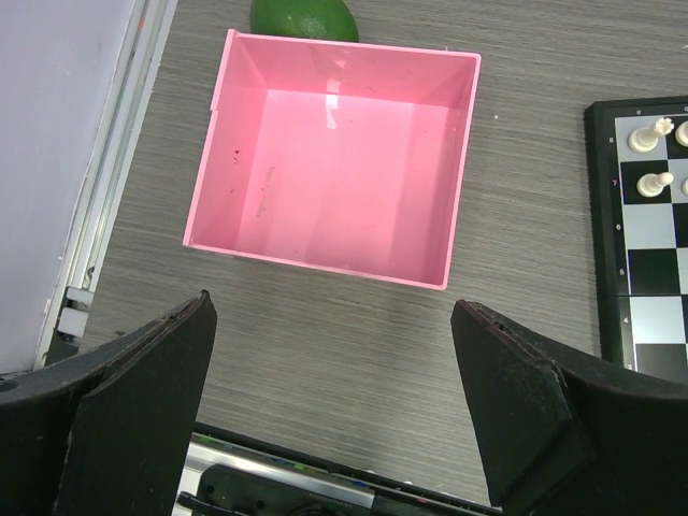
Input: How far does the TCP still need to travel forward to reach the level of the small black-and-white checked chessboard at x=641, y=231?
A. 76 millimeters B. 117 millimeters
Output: B
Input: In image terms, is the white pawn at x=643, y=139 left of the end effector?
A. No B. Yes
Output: A
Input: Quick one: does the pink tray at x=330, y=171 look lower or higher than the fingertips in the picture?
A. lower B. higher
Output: B
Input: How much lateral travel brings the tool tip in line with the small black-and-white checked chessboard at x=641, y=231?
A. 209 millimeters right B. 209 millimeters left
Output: A
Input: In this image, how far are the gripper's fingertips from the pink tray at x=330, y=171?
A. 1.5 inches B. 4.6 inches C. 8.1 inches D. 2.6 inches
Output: C
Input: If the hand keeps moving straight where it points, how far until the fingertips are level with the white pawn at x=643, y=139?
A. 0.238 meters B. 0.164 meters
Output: B
